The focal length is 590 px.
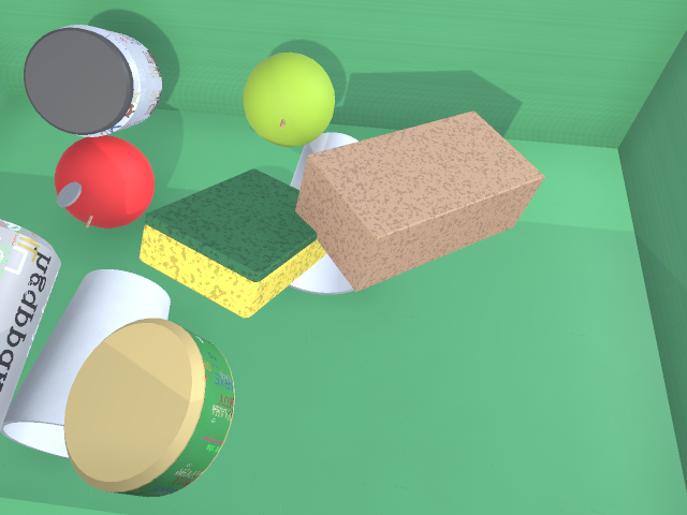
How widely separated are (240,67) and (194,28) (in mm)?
50

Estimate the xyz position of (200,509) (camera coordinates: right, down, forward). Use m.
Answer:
(-0.090, 0.158, 0.371)

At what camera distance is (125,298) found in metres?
0.37

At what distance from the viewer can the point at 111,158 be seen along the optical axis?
438mm

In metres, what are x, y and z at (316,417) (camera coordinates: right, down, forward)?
(-0.019, 0.110, 0.406)

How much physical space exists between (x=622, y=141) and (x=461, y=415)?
304 mm

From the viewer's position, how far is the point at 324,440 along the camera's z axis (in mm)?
397

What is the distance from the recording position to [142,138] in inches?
21.50

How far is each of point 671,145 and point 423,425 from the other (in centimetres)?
27.9

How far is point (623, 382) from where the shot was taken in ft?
1.40

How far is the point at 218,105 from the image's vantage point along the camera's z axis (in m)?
0.56

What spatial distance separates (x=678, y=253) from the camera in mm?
426

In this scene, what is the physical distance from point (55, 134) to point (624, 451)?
0.54m

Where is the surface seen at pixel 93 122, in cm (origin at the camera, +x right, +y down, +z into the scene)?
(-17.8, -9.6, 41.8)

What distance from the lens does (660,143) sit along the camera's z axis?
18.50 inches

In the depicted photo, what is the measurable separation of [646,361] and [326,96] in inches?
11.83

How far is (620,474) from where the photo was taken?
39.1 centimetres
